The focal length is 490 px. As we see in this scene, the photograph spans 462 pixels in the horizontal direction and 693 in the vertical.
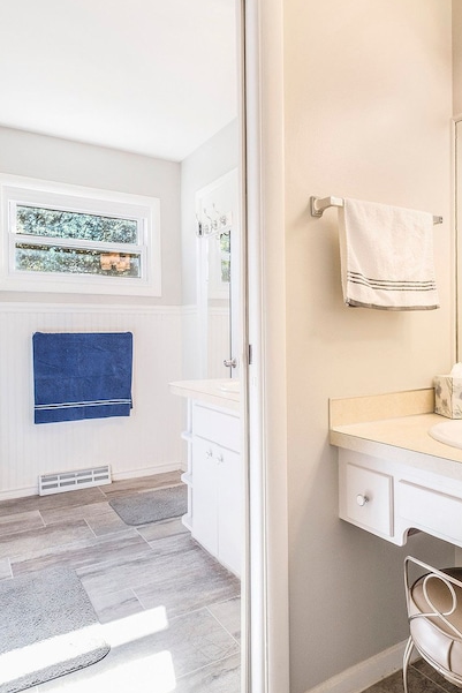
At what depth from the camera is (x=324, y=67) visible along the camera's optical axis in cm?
145

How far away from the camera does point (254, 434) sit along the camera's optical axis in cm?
141

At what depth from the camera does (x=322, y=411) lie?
4.82 feet

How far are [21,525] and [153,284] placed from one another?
6.53ft

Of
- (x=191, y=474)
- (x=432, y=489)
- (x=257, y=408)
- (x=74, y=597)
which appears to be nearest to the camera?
(x=432, y=489)

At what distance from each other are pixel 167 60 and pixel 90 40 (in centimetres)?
38

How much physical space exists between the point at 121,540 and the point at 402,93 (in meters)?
2.60

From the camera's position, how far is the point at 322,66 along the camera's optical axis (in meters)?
1.44

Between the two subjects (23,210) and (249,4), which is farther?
(23,210)

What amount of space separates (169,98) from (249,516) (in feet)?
8.60

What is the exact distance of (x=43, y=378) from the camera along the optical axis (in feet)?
12.0

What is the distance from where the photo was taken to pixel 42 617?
2135 millimetres

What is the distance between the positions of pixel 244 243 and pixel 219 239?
2.17 metres

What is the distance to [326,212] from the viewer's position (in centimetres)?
146

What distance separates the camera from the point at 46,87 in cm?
296

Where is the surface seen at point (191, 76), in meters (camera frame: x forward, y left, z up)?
(2.76, 0.21, 1.52)

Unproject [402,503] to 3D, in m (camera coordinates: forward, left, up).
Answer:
(1.26, -0.46, -0.42)

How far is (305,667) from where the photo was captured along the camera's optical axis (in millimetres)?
1457

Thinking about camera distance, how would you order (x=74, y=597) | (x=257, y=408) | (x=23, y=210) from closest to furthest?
1. (x=257, y=408)
2. (x=74, y=597)
3. (x=23, y=210)

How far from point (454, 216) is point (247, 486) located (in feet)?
4.08

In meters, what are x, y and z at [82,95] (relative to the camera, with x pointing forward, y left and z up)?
(3.05, 0.89, 1.53)

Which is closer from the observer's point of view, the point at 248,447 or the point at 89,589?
the point at 248,447
